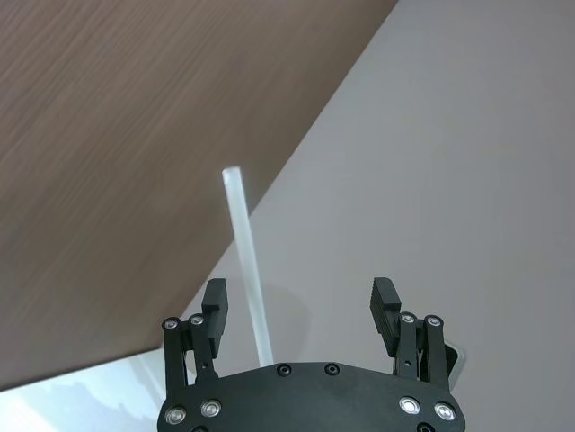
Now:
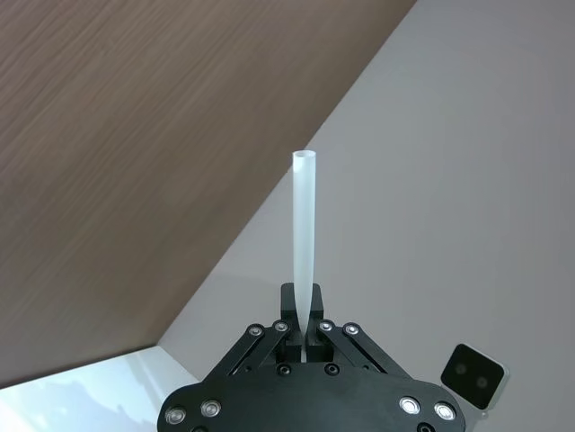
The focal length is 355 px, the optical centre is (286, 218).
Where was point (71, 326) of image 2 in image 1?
[71, 331]
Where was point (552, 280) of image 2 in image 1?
[540, 268]
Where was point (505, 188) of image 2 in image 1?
[490, 180]
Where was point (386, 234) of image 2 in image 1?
[376, 231]
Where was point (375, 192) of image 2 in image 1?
[364, 190]
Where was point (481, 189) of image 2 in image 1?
[466, 182]
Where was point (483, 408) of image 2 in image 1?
hidden
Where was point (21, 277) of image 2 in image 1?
[18, 287]
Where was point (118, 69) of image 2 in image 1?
[90, 97]
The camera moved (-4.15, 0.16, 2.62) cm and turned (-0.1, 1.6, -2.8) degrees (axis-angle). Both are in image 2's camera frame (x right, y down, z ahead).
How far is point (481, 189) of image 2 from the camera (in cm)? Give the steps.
Match in image 1: (466, 182)
Lens distortion: small
Without the rotation = (466, 182) rotated by (0.1, -1.6, 2.8) degrees = (455, 190)
Parallax in x = 455 - 481 = -26 px
Pixels from centre = 455 - 286 = 169 px
Depth = (focal length * move right - pixels from centre * move ahead) / parallax = (355 * (-4.15) - 169 * 2.62) / (-26) = (-1473.25 - 442.78) / (-26) = -1916.03 / (-26) = 73.7 cm
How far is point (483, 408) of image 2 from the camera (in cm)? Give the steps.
Match in image 1: hidden, so can't triangulate
Estimated depth ≈ 28.7 cm
